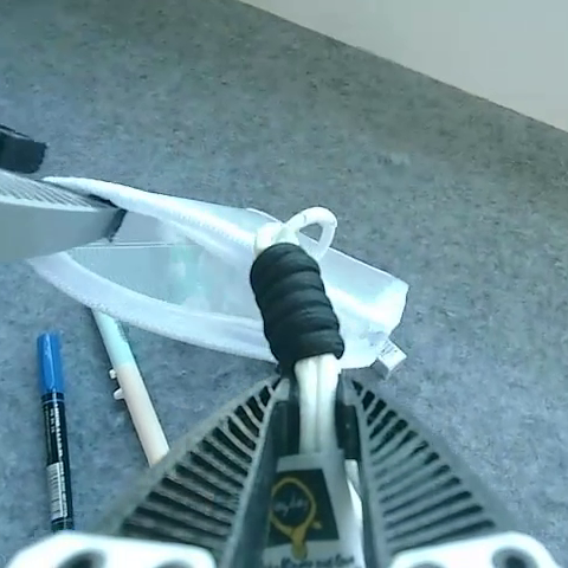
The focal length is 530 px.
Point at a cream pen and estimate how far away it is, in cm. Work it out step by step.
Position in the image: (131, 385)
Endpoints: (115, 390), (142, 379)
Size in the image = √((142 − 115)² + (390 − 379)²) = 29 px
Real size ≈ 1.6 cm
Distance from the camera = focal length × real size ÷ size in the image = 530 × 1.6 ÷ 29 = 29.2 cm
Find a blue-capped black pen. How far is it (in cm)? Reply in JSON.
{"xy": [53, 425], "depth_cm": 28.3}
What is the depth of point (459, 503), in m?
0.086
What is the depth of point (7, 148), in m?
0.170
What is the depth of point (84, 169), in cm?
39.2
